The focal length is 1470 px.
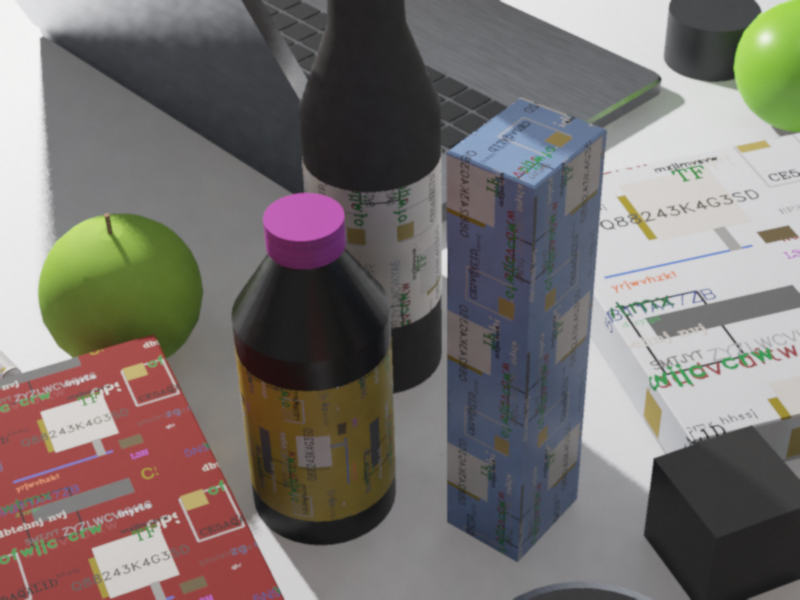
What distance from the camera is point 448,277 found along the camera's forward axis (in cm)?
53.5

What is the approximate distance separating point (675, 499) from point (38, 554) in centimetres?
24.5

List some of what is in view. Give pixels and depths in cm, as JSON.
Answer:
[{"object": "box", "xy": [519, 320], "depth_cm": 52.2}]

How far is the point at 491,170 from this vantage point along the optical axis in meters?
0.491

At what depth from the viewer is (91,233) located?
66.7 cm

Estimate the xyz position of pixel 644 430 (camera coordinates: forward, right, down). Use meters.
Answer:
(0.660, 0.110, 0.059)

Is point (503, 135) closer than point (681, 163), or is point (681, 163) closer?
point (503, 135)

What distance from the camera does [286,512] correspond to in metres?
0.603

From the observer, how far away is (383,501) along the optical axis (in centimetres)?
61.5

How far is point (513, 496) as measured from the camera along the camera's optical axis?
57.9 cm

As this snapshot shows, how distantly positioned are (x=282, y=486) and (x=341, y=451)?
3.3 centimetres

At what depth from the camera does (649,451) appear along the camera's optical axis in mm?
650

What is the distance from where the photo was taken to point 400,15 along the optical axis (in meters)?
0.582

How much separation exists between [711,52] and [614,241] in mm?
213

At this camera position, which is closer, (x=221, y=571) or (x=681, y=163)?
(x=221, y=571)

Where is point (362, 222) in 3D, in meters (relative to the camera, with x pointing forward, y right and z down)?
(0.619, -0.016, -0.033)

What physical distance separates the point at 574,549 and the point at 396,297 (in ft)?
0.439

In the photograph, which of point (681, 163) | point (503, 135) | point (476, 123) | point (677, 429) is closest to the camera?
point (503, 135)
